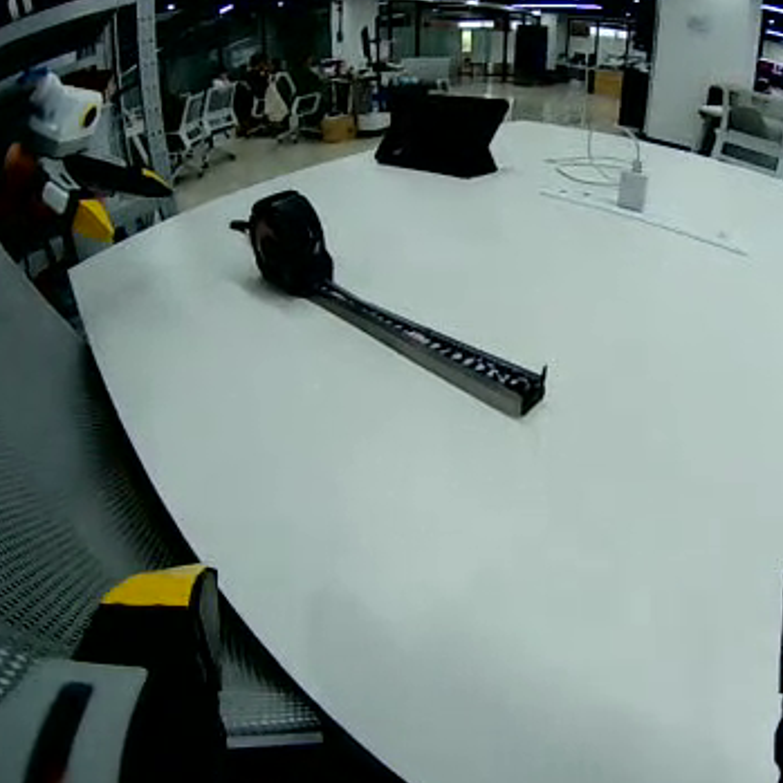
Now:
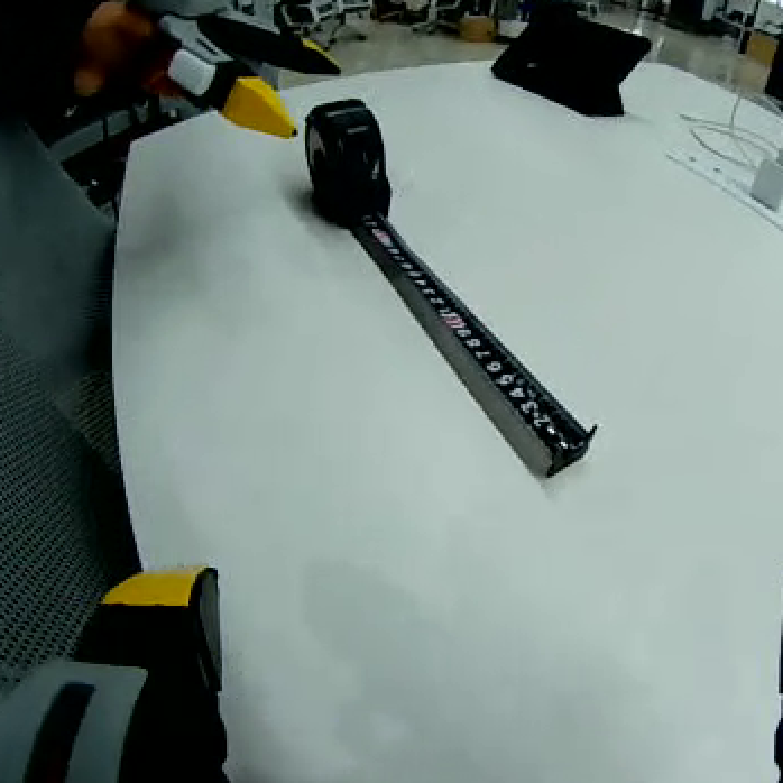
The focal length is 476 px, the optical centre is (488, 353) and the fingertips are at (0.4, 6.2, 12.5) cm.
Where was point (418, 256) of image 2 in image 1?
[370, 303]
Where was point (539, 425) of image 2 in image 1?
[505, 382]
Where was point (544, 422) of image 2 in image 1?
[507, 379]
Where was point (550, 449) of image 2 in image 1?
[520, 396]
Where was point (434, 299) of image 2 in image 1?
[393, 326]
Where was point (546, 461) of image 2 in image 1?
[518, 405]
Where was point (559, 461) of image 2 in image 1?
[527, 401]
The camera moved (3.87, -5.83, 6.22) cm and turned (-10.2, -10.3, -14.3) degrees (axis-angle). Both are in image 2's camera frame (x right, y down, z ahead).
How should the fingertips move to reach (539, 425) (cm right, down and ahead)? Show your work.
In image 1: (505, 382)
Lens distortion: small
Without the rotation = (505, 382) rotated by (10.2, 10.3, 14.3) degrees = (595, 312)
Shift in y = 312 − 425 = -113 px
Pixels from centre = 312 − 353 = -41 px
Depth = (focal length × move down − pixels from centre × move ahead) ÷ shift = (476 × (-5.83) − (-41) × 6.22) ÷ (-113) = (-2775.08 − (-255.02)) ÷ (-113) = -2520.06 ÷ (-113) = 22.3 cm
Right of the camera = (x − centre x) × depth ÷ focal length = (539 − 488) × 22.3 ÷ 476 = 2.4 cm
Down from the camera = (y − centre y) × depth ÷ focal length = (425 − 353) × 22.3 ÷ 476 = 3.4 cm
From the fingertips = (right, down, depth) − fingertips = (2.4, 3.4, 22.3) − (0.4, 6.2, 12.5) = (2.0, -2.8, 9.8) cm
Between the fingers? no
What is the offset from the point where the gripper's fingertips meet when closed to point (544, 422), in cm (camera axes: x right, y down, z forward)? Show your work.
In image 1: (507, 379)
Lens distortion: small
Without the rotation = (507, 379) rotated by (10.2, 10.3, 14.3) degrees = (597, 309)
Shift in y = 309 − 422 = -113 px
Pixels from centre = 309 − 353 = -44 px
Depth = (focal length × move down − pixels from centre × move ahead) ÷ shift = (476 × (-5.83) − (-44) × 6.22) ÷ (-113) = (-2775.08 − (-273.68)) ÷ (-113) = -2501.4 ÷ (-113) = 22.1 cm
Right of the camera = (x − centre x) × depth ÷ focal length = (544 − 488) × 22.1 ÷ 476 = 2.6 cm
Down from the camera = (y − centre y) × depth ÷ focal length = (422 − 353) × 22.1 ÷ 476 = 3.2 cm
From the fingertips = (right, down, depth) − fingertips = (2.6, 3.2, 22.1) − (0.4, 6.2, 12.5) = (2.2, -3.0, 9.6) cm
Between the fingers? no
